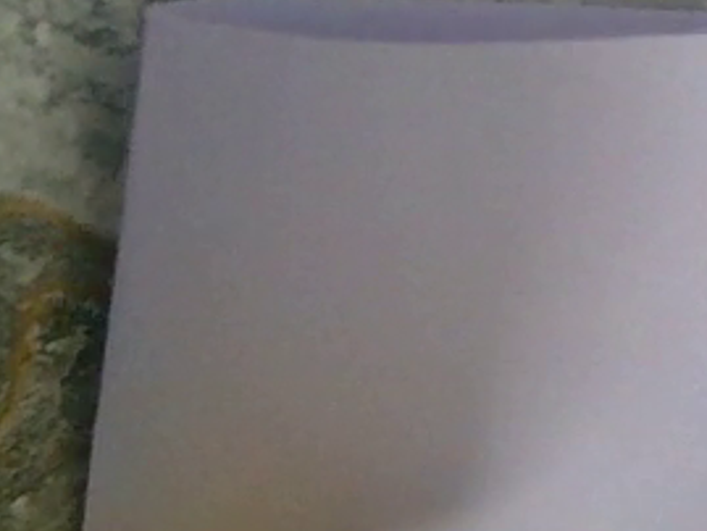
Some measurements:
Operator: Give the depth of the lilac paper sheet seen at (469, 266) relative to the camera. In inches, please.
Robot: 3 in
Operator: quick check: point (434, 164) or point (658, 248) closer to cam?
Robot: Point (434, 164)
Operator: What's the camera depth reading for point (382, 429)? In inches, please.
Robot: 3 in
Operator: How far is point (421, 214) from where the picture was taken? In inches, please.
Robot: 3 in
